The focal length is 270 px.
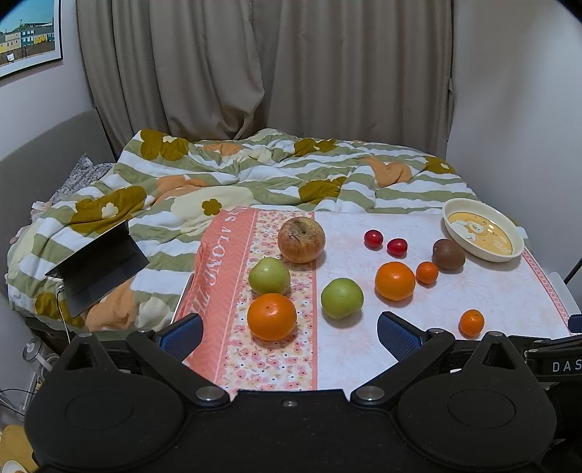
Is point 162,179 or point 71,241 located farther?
point 162,179

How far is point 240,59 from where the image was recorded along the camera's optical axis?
110.1cm

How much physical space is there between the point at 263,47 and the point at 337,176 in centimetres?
85.3

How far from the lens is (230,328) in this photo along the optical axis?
1.098ft

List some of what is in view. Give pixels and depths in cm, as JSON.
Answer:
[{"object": "table", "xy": [509, 290], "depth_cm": 35.7}]

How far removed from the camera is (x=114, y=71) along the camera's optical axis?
105.0 centimetres

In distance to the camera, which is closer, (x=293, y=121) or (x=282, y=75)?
(x=282, y=75)

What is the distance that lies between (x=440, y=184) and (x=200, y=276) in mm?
1036

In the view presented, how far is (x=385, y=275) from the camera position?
352mm

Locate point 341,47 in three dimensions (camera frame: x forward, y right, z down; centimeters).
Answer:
(113.9, 27.3, -111.1)

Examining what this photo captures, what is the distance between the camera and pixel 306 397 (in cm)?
6.2

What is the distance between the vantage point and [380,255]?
1.427 ft

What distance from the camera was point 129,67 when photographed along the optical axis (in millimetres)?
1064

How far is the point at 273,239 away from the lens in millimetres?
469

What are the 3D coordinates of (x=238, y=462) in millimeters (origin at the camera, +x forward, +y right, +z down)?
(40, -10, 40)

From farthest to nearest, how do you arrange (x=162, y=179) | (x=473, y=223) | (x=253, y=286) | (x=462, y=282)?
(x=162, y=179), (x=473, y=223), (x=462, y=282), (x=253, y=286)

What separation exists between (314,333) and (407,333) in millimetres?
229

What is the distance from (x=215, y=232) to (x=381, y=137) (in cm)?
140.9
